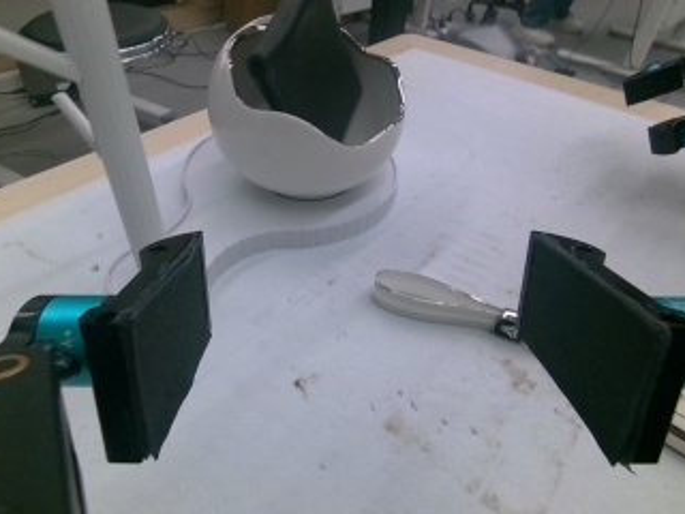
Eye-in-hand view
Question: So how far away from us is the point at 219,240 in this picture? In cm, please. Format: JSON
Answer: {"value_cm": 29.9}

Question: Roughly how far is the white cracked-egg bowl seen at 307,118 from the wallet seen at 305,52 in the actual scene? In cm, please. Format: JSON
Answer: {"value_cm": 3.9}

Question: The wallet seen at 305,52: less than 19 cm from camera? Format: JSON
Answer: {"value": false}

Question: depth check: the point at 557,401 vs the white cracked-egg bowl seen at 307,118, which is farther
Format: JSON
Answer: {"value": "white cracked-egg bowl seen at 307,118"}

Question: quick q: the point at 22,129 under 330 cm from the cam? Format: JSON
Answer: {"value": true}

Question: Where along the depth axis is the point at 611,450, counting from the camera? In cm, please. Format: JSON
Answer: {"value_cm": 7.8}

